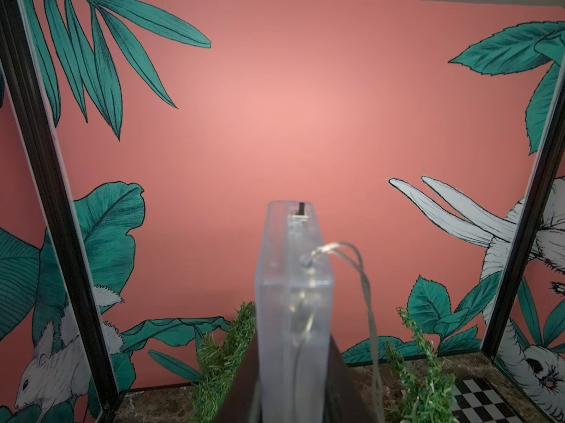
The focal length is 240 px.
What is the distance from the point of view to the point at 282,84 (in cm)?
52.8

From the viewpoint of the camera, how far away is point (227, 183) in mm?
574

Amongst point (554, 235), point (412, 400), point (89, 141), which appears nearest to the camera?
point (412, 400)

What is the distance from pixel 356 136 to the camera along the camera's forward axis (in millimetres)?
581

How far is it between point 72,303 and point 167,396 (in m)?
0.335

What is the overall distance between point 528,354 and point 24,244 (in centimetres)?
129.7

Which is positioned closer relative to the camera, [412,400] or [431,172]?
[412,400]

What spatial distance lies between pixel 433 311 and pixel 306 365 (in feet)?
2.930

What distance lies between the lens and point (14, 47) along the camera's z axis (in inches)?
16.97

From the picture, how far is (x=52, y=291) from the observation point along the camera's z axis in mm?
529

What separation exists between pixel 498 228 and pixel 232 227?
77.8 centimetres

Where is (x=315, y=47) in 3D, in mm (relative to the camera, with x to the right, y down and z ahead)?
(73, -341, 515)

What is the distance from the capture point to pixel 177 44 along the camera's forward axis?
0.482 m

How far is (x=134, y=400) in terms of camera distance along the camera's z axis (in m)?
0.663

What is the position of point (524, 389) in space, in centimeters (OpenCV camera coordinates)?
(74.6, 51.3, 71.5)

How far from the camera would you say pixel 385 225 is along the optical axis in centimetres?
66.0

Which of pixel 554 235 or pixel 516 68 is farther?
pixel 554 235
